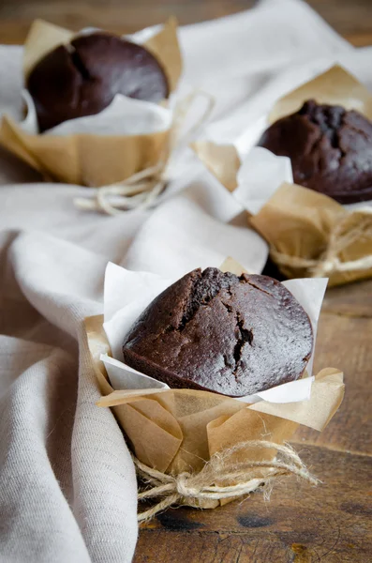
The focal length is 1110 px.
- Let's figure out how wide the muffin in paper wrapper at (190, 411) is. [meters]
- 0.092 m
- What's the real length of the chocolate muffin at (222, 335), longest dimension? [meters]
- 0.072 m
